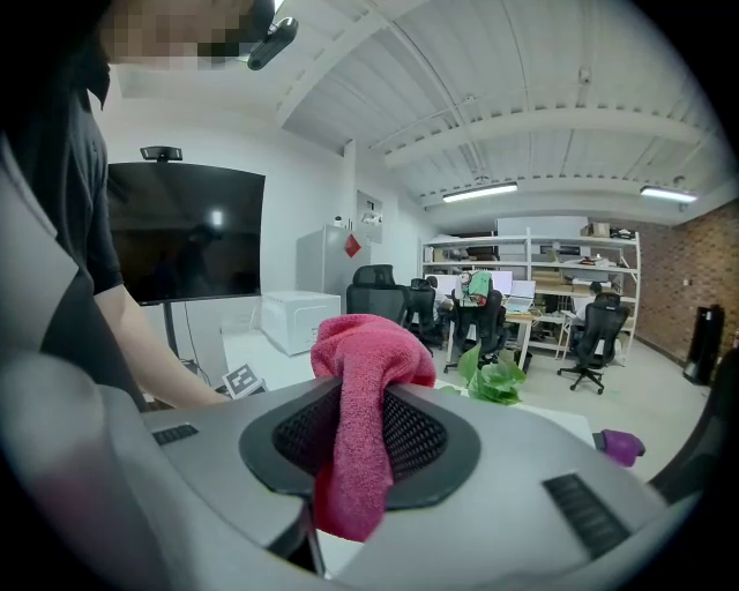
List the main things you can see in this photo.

Cloth, gripper, person, large screen, office chairs, shelves, desks, plant leaves, brick wall

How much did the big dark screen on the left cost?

Can't tell from the photo

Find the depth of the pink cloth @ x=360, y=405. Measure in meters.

0.08m or so.

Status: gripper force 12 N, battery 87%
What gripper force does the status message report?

12 N

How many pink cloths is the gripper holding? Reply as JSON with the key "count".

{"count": 1}

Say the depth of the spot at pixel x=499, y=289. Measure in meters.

Close to 2.21m.

